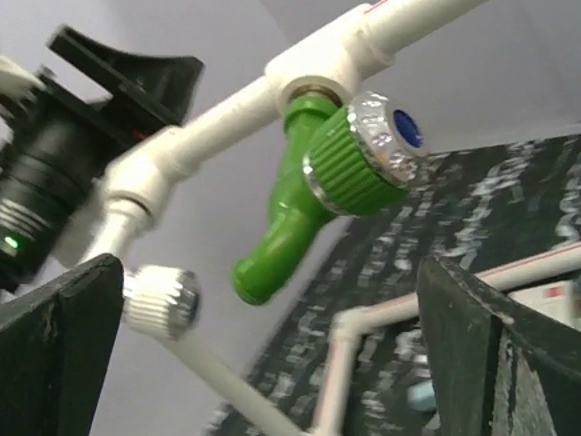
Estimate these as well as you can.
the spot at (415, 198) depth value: 88.1 centimeters.
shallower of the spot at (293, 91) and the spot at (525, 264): The spot at (293, 91).
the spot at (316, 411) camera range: 69.4 centimeters.
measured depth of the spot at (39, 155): 36.7 centimeters.
